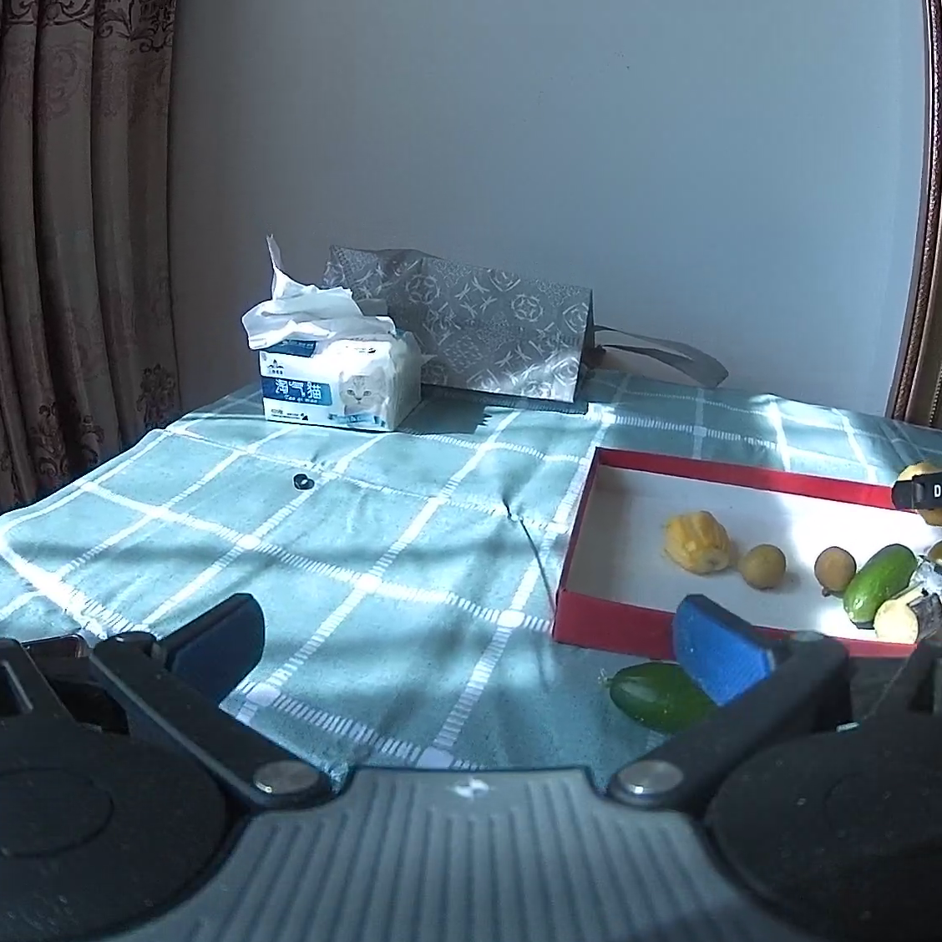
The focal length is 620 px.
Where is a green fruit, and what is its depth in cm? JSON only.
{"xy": [657, 696], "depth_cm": 24.9}
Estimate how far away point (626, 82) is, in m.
0.735
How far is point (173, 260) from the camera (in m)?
1.089
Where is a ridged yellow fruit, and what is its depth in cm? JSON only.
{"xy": [696, 540], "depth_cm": 35.7}
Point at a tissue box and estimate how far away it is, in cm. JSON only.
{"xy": [340, 385], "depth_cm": 53.2}
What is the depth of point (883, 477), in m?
0.500
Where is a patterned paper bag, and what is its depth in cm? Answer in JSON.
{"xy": [482, 326], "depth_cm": 61.9}
